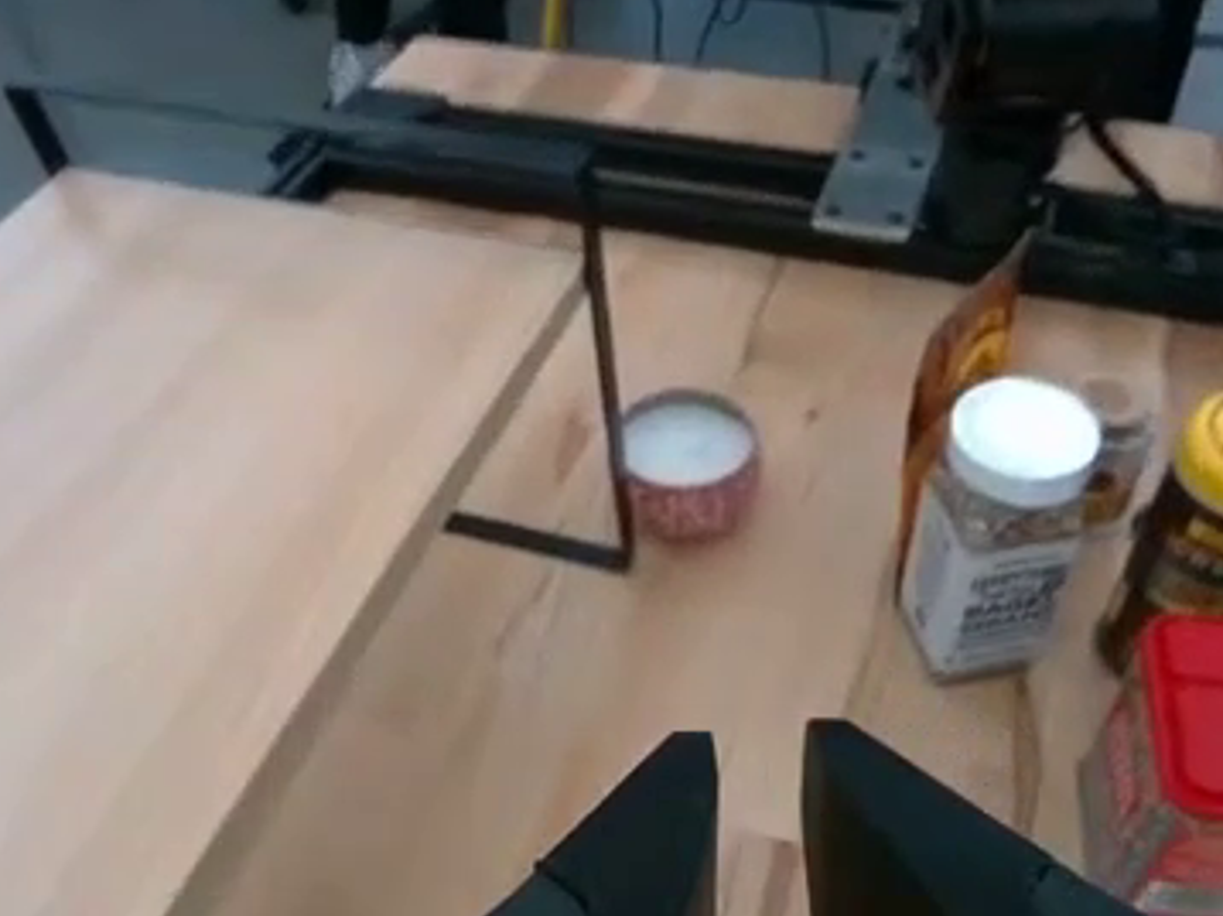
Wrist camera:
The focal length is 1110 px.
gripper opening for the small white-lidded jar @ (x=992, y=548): 0.052 m
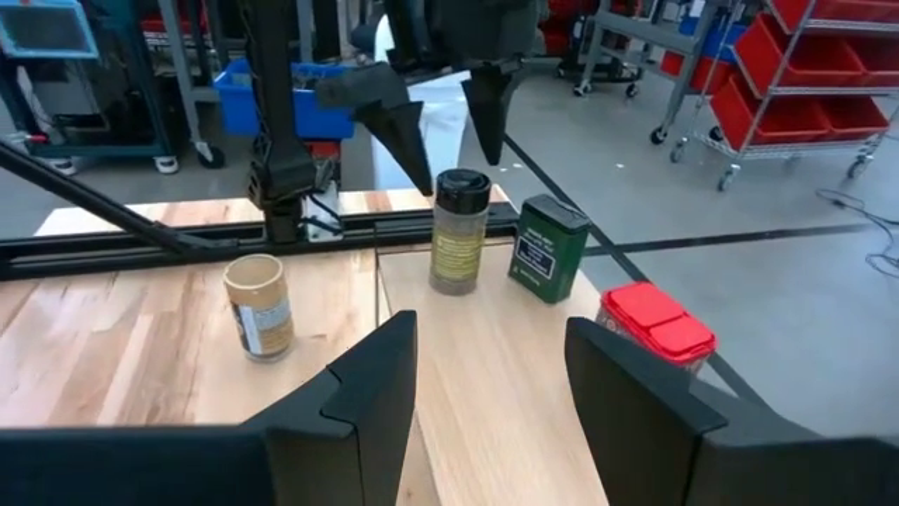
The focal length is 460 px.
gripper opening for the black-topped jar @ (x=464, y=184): 0.041 m
